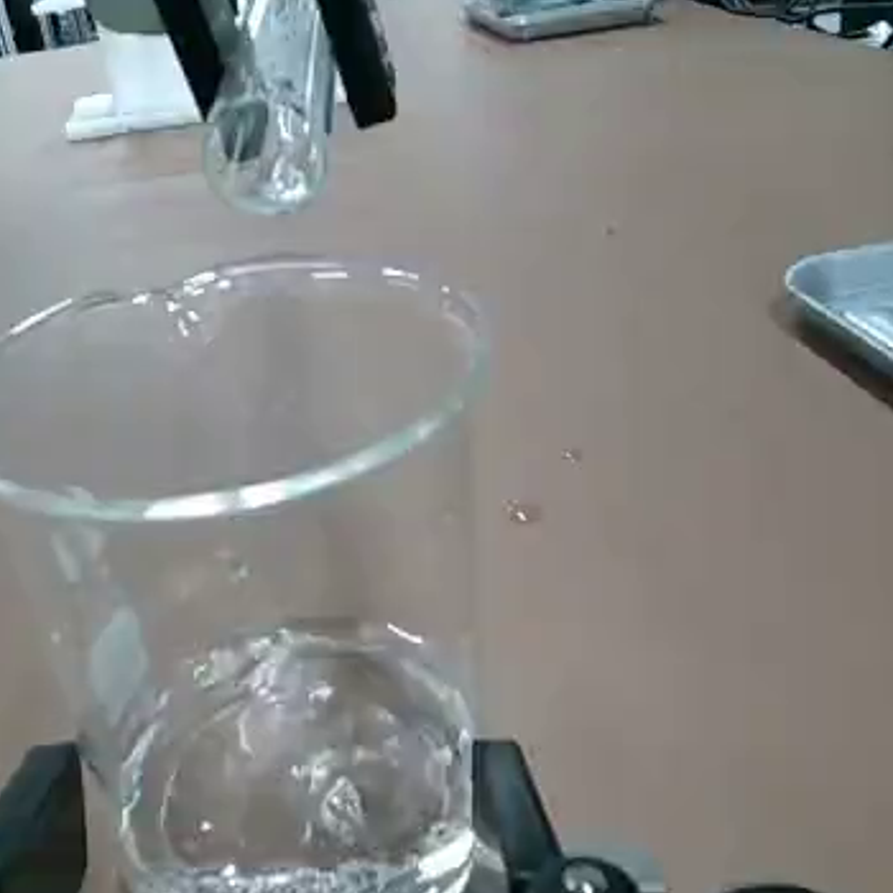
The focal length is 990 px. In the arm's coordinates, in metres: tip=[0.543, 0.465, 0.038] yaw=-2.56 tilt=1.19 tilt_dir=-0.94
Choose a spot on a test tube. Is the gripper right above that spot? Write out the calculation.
Test tube: at (271, 113)
Where the gripper would land: (311, 886)
Gap right in the picture: about 0.004 m
Gap up in the picture: about 0.100 m
Picture right, in the arm's axes = (cos(yaw), sin(yaw)) = (cos(-2.56), sin(-2.56)) = (-0.836, -0.549)
Picture up, in the arm's axes = (-sin(yaw), cos(yaw)) = (0.549, -0.836)
Move = gap right * picture right + gap up * picture up = 0.004 * (-0.836, -0.549) + 0.100 * (0.549, -0.836) = (0.052, -0.086) m
Target = tip + move = (0.543, 0.465) + (0.052, -0.086) = (0.595, 0.379) m
Length of the move = sqrt(0.052^2 + (-0.086)^2) = 0.100 m
Lined up (within 0.02 m)? 0.100 >= 0.02, so no
